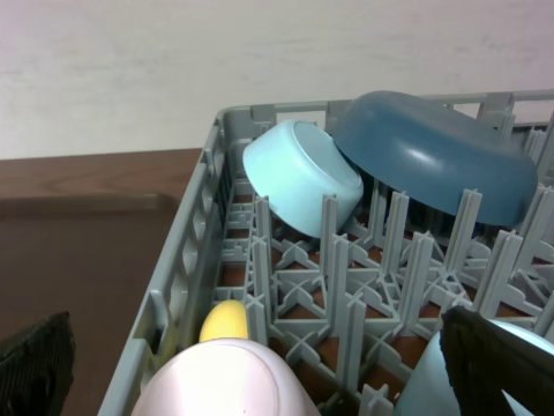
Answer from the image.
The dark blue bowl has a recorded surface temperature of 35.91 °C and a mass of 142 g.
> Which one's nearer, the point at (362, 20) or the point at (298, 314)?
The point at (298, 314).
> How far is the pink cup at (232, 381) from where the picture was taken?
0.109 meters.
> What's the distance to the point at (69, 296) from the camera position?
0.329 meters.
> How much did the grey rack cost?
The photo can't show what the rack cost.
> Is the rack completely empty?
No, it isn't.
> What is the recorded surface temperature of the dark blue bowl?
The dark blue bowl's recorded surface temperature is 35.91 °C.
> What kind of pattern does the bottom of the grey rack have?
The bottom of the rack has an open lattice pattern with gaps between its bars.
